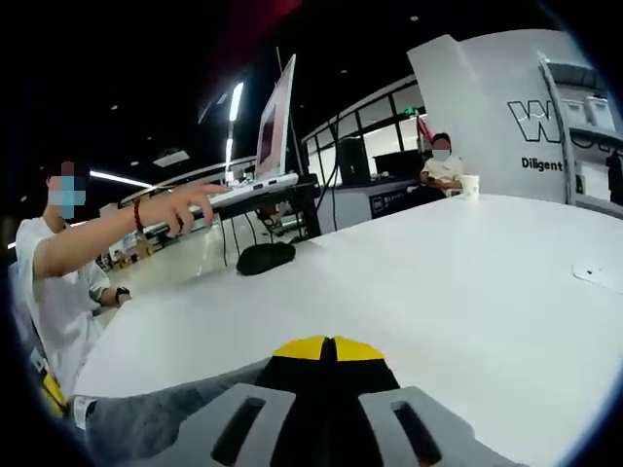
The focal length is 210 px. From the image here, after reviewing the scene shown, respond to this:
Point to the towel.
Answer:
(147, 423)

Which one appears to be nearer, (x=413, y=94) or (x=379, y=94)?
(x=413, y=94)

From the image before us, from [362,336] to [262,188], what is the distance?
245 mm

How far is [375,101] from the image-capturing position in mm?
3342

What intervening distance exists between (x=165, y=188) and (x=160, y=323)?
250.30 inches

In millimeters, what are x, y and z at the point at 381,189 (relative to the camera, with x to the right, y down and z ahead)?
(606, -554, 2017)

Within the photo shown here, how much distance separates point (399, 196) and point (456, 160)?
0.765m

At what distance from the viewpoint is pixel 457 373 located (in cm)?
8.5

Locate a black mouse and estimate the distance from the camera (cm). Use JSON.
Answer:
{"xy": [266, 256], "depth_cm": 31.8}

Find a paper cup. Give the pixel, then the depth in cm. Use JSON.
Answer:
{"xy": [469, 187], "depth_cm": 53.9}

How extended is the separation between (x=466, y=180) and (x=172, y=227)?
780 millimetres

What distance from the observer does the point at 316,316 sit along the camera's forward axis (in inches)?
6.97

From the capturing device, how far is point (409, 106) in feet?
9.092

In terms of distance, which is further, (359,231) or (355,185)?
(355,185)

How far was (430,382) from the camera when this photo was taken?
0.086m

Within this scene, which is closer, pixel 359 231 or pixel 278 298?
pixel 278 298

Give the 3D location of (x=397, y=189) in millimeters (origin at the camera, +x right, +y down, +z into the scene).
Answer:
(812, -579, 2067)

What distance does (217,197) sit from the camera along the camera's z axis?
10.70 inches

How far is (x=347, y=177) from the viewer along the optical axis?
2.613m

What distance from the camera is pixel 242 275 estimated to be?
303mm
